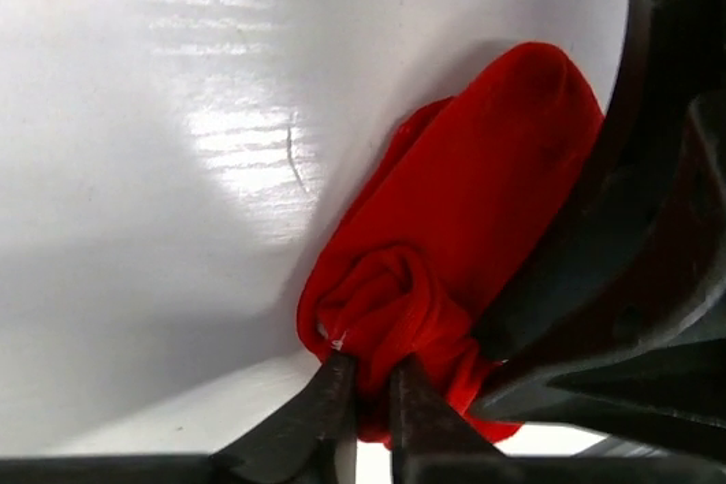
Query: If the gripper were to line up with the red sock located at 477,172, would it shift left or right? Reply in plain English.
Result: The answer is right.
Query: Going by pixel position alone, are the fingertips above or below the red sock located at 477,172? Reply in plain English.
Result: In the 2D image, the fingertips are below the red sock located at 477,172.
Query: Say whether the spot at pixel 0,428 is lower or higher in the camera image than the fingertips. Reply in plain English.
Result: The spot at pixel 0,428 is lower in the camera image.
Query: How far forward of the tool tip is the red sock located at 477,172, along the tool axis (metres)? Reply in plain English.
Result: That'd be 0.04 m.
